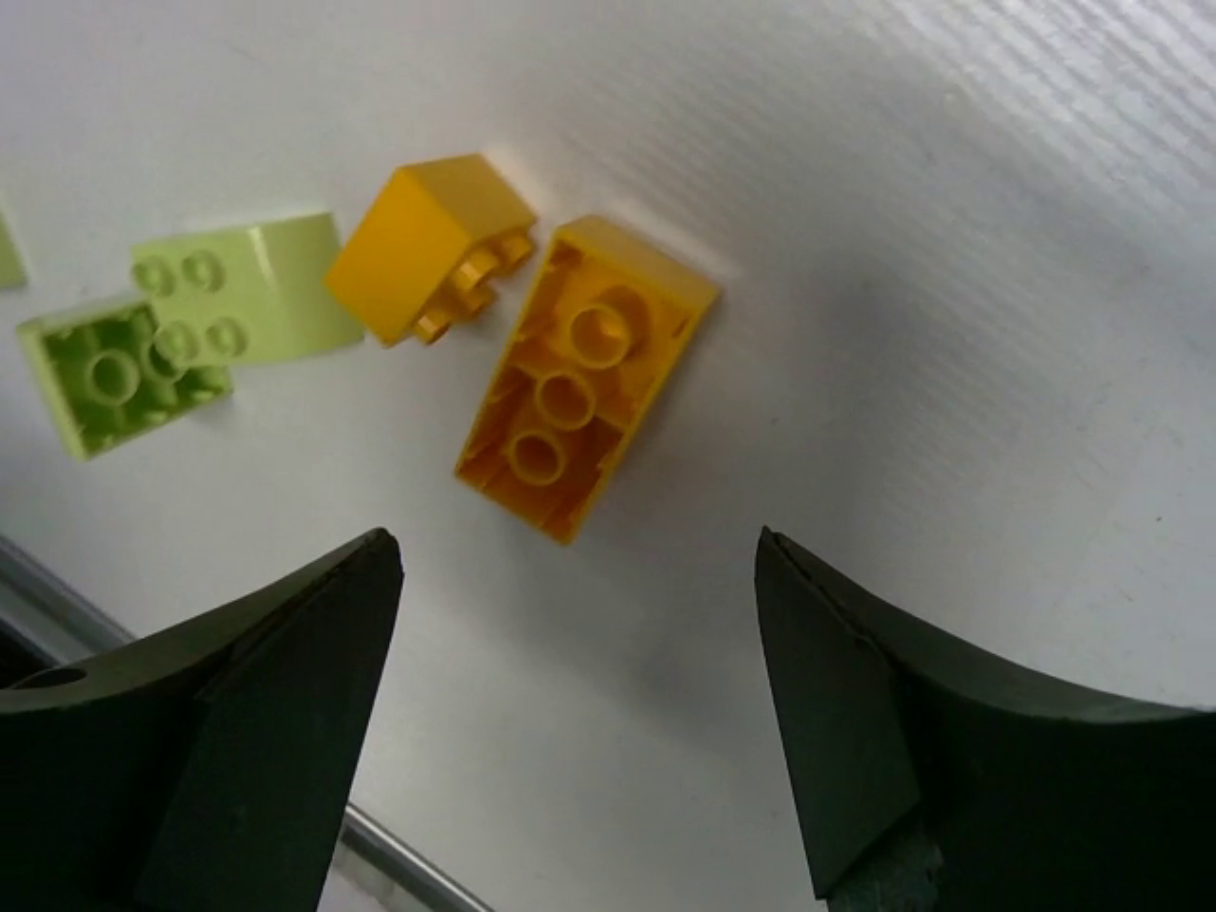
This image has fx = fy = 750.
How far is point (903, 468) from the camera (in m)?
0.158
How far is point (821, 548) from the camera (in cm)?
17.3
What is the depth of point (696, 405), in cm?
16.8
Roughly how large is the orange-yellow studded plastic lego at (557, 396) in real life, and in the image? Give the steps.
Real span ≈ 6.5 cm
Opposite edges: (497, 500), (649, 243)
Span in pixels = √((649 − 497)² + (500 − 243)²) = 299 px
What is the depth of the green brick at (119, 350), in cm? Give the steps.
Real span ≈ 3.3 cm
Opposite edges: (99, 306), (155, 428)
Span in pixels = √((155 − 99)² + (428 − 306)²) = 134 px
Distance from the camera = focal length × real span ÷ span in pixels = 750 × 3.3 ÷ 134 = 18.5 cm
